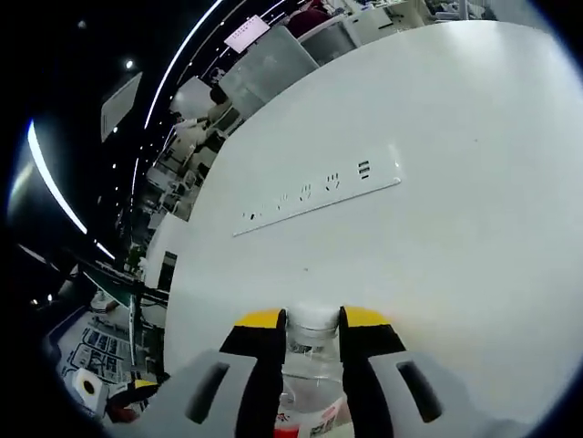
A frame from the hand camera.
Q: In this picture, how far from the camera is the surface at 209,135? Tell me briefly.
A: Maybe 9.1 feet.
Q: Is the surface at 168,124 in front of the surface at 283,85, as seen from the camera? (yes/no)
A: No
Q: Say which is more distant from the camera: the surface at 442,247 or the surface at 160,283. Answer in a sentence.
A: The farther one is the surface at 160,283.
